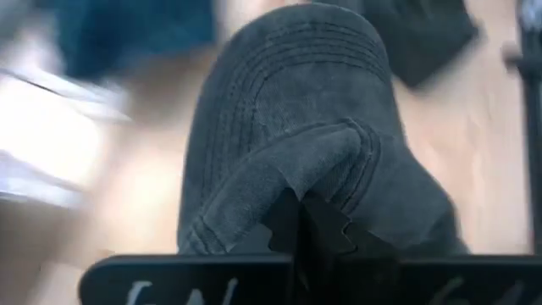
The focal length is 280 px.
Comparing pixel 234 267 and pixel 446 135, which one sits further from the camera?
pixel 446 135

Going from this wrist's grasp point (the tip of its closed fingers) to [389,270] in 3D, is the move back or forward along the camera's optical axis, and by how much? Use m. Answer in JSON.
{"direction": "back", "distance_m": 0.072}

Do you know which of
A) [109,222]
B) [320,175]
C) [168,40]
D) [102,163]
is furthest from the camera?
[102,163]

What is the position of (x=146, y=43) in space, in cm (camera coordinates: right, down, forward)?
(-12.1, -10.7, 26.1)

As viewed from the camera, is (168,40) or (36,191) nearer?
(168,40)

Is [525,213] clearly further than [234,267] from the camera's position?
Yes

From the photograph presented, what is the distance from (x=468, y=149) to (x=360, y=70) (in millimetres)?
241

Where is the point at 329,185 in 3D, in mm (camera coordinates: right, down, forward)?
(22, 12, 106)

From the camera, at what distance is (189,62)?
0.370m

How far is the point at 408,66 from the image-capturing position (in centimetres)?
31.3

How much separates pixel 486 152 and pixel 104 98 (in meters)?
0.467

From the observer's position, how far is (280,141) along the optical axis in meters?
0.112

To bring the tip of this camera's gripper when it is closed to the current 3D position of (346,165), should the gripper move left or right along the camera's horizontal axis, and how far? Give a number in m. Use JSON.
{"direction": "right", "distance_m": 0.019}

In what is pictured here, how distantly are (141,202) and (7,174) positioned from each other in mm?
183

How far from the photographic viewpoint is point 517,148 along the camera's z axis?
0.969 feet

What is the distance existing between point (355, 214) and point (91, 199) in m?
0.317

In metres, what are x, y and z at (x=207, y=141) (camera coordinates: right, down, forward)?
(-0.029, -0.006, 0.121)

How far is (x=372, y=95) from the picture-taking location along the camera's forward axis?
0.133 m

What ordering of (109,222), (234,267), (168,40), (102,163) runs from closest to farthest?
(234,267), (168,40), (109,222), (102,163)

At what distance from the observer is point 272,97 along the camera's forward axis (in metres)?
0.122

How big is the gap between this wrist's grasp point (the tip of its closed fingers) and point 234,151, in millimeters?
34

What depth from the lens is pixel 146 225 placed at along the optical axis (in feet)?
0.972

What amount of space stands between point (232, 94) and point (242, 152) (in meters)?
0.029

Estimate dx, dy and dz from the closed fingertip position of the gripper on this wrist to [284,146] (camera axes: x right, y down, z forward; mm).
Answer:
(-6, -22, 0)

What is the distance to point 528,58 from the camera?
1.068ft

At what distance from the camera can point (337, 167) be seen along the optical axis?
0.108 metres

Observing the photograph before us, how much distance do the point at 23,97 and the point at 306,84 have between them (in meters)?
0.437
